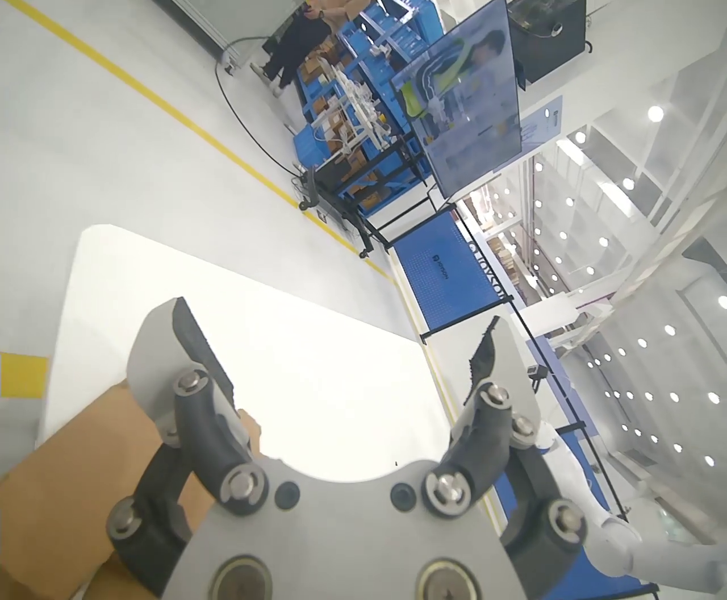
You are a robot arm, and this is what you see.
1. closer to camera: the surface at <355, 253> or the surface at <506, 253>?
the surface at <355, 253>
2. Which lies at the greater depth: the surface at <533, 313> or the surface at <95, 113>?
the surface at <533, 313>
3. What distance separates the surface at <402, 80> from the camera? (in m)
1.74m
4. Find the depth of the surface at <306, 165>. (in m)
2.74m
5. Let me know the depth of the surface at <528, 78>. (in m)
2.70m
